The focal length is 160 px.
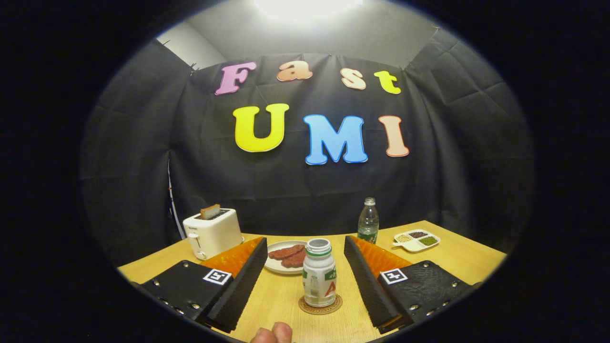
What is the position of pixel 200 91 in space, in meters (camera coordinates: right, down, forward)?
(-0.730, -0.657, 0.691)

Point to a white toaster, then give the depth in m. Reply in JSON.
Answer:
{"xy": [213, 233], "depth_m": 0.343}

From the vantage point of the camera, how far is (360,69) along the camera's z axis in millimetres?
840

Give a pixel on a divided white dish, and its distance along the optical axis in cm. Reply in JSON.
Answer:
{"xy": [417, 241], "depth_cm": 41.8}

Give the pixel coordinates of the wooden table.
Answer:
(457, 259)

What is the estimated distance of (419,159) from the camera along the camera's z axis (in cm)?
82.7

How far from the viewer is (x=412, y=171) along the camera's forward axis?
0.83m

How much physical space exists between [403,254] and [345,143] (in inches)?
26.15

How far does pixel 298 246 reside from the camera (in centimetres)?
50.3

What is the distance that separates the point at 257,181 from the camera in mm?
763

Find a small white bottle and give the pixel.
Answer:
(319, 274)

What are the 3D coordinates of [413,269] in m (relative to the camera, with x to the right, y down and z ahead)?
(0.062, 0.064, 0.062)

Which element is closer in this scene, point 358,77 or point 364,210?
point 364,210

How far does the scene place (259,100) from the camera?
77.9 cm

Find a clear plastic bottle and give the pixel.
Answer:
(368, 221)

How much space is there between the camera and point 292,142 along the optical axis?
2.579 ft

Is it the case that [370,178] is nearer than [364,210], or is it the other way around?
[364,210]

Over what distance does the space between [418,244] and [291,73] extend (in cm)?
122.7

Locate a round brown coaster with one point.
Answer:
(322,310)

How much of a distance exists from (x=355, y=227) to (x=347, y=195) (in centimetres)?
21.7

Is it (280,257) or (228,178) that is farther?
(228,178)

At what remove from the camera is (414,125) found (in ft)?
2.74

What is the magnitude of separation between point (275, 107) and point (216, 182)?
22.59 inches
